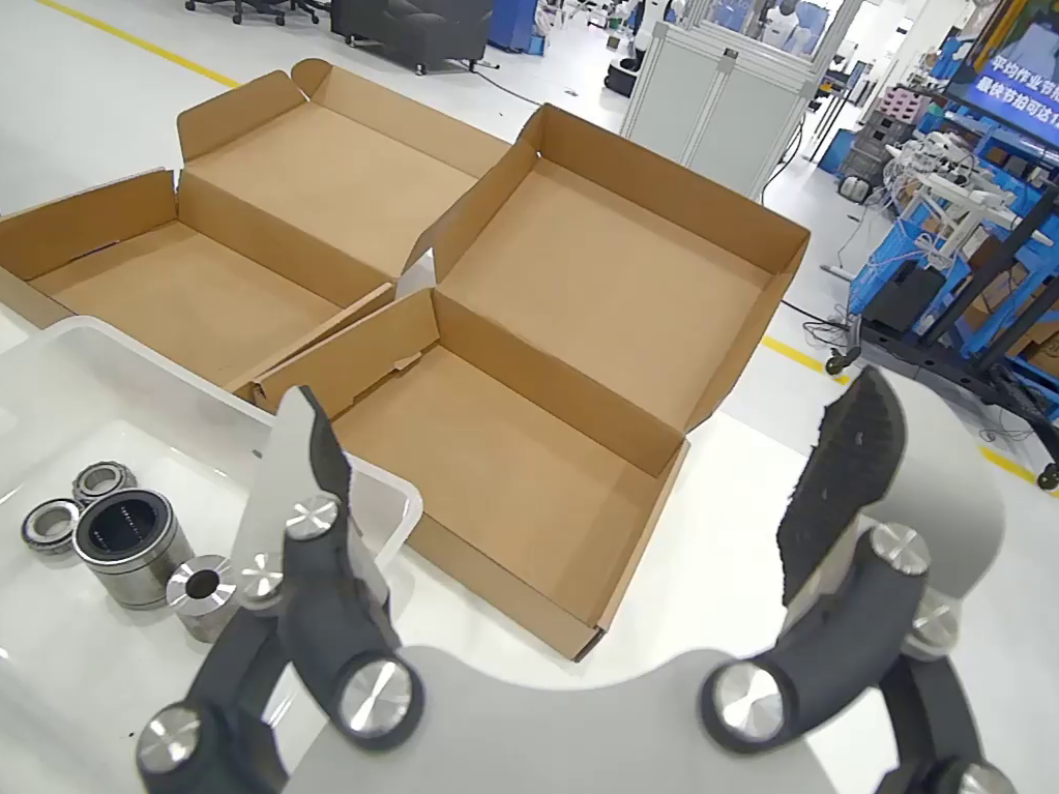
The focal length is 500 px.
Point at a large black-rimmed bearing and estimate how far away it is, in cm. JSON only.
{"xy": [129, 538], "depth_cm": 30.0}
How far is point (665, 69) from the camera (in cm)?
258.8
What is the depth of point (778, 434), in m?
1.579
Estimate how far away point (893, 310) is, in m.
2.038
